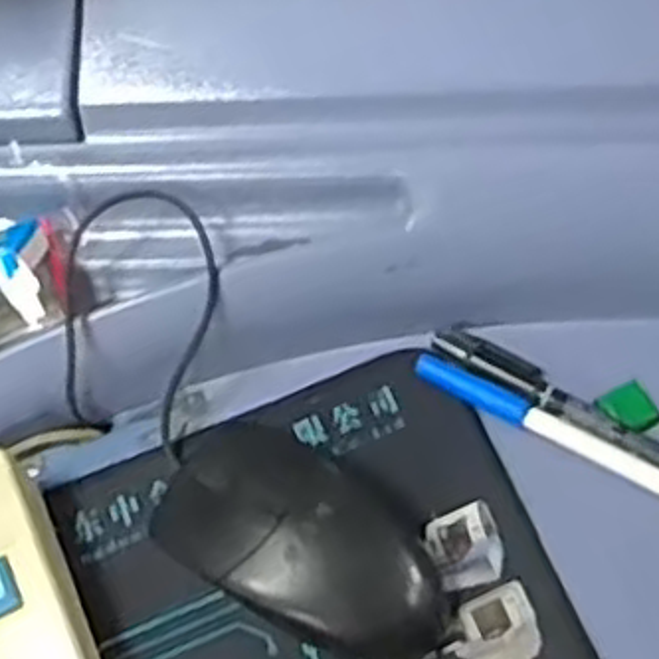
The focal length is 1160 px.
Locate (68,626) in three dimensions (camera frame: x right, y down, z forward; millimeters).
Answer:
(-89, 101, 412)

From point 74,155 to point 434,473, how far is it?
0.187 metres

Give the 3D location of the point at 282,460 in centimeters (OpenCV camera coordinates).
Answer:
(-1.7, 4.7, 43.3)

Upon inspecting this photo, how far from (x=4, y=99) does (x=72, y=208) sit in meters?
0.053

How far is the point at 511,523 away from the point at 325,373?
9.5 cm

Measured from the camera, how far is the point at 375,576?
41.1cm

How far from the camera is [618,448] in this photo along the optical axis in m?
0.440

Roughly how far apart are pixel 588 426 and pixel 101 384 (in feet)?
0.622

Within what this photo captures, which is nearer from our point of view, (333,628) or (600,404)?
(333,628)

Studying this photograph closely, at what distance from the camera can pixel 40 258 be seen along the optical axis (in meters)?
0.454

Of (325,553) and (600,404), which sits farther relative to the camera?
(600,404)

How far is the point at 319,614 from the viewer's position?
40.9 centimetres

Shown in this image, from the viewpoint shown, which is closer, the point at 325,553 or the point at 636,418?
the point at 325,553

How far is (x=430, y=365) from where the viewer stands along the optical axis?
0.461 metres

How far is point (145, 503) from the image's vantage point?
460 millimetres

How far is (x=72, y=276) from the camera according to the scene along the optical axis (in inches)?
18.19

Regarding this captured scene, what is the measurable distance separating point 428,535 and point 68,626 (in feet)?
0.429

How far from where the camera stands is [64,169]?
0.455 metres

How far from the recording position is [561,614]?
0.417m

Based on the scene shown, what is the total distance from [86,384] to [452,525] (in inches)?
5.90

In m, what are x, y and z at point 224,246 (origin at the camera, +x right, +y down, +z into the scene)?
(-0.041, -0.033, 0.460)
